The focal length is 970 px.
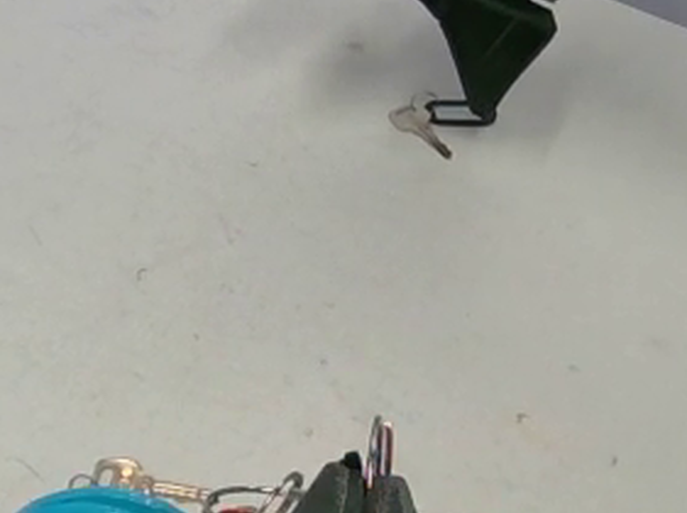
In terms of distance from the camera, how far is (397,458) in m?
0.443

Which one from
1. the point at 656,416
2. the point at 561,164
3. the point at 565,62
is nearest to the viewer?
the point at 656,416

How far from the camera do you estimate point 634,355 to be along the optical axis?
50.5 centimetres

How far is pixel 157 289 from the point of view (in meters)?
0.502

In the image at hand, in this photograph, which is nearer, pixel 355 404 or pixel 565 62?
pixel 355 404

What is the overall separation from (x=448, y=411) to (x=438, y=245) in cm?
11.6

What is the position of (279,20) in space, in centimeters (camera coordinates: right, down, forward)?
(-4.2, -16.0, 68.8)

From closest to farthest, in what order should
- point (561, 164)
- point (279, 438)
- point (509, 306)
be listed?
point (279, 438) → point (509, 306) → point (561, 164)

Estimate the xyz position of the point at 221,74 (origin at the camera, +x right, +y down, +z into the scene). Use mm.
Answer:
(-77, -114, 638)

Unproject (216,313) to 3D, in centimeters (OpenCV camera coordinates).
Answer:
(-6.4, 3.0, 49.6)

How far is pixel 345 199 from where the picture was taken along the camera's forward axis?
1.861 feet

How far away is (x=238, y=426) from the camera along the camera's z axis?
44.7 centimetres

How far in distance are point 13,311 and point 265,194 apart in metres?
0.156

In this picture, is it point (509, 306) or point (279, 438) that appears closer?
point (279, 438)

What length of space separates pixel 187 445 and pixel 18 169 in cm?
20.9

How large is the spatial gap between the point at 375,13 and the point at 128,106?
0.202 meters

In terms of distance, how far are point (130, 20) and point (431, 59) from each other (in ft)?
0.662

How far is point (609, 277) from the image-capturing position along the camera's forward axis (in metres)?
0.545

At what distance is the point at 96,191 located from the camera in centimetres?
54.9

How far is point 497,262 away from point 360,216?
82 millimetres

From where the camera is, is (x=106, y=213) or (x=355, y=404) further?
(x=106, y=213)

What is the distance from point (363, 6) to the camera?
713 millimetres

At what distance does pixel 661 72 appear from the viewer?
0.701 meters
